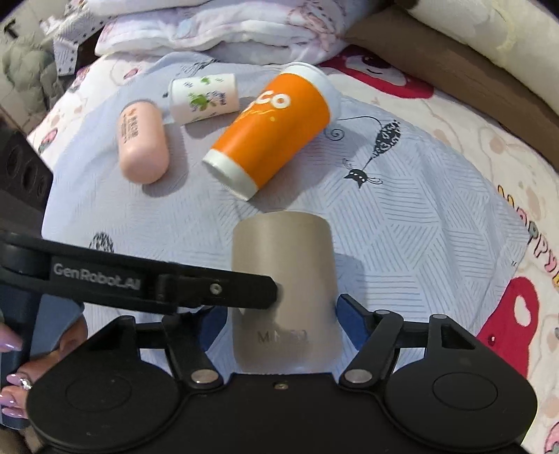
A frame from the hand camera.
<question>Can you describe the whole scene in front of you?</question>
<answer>My black gripper is around a grey cylinder on a pale cloth with a patterned design. An orange and white cup, a small white printed cup and a pink rounded object lie nearby. Patterned fabric and folded bedding surround them, and part of a person's hand shows at the left edge.</answer>
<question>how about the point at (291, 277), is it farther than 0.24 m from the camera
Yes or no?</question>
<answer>No.</answer>
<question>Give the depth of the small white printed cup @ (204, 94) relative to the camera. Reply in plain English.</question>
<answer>Maybe 0.268 m.</answer>
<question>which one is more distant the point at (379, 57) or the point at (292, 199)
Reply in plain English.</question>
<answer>That would be the point at (379, 57).</answer>
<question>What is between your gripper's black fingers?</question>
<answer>A grey cylindrical object</answer>
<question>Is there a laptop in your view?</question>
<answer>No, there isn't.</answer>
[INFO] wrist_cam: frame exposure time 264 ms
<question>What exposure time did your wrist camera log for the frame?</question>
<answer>The logged exposure time was 264 ms.</answer>
